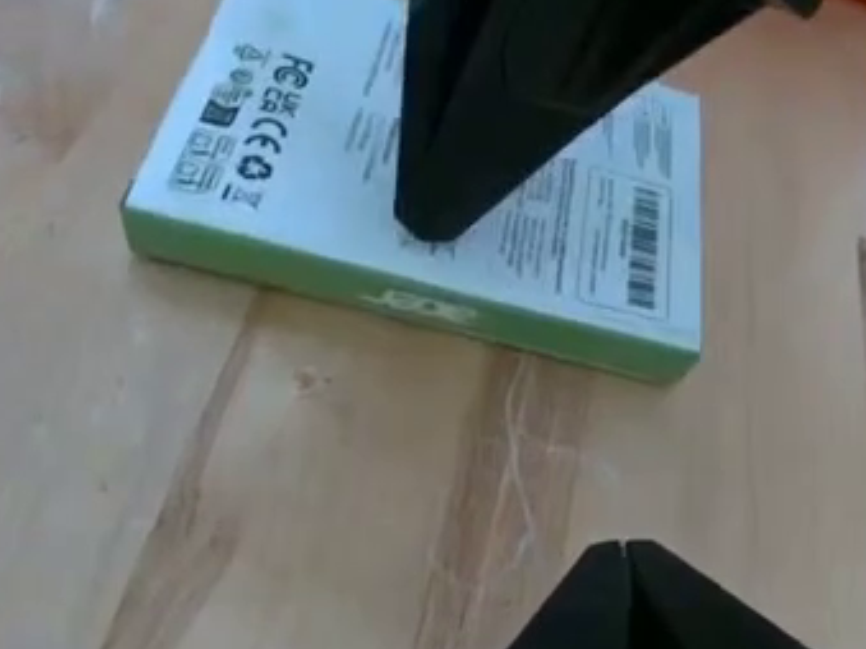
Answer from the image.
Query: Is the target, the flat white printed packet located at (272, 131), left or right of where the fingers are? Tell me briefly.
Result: My answer: left.
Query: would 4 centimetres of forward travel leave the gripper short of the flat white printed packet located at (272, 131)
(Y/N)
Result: Y
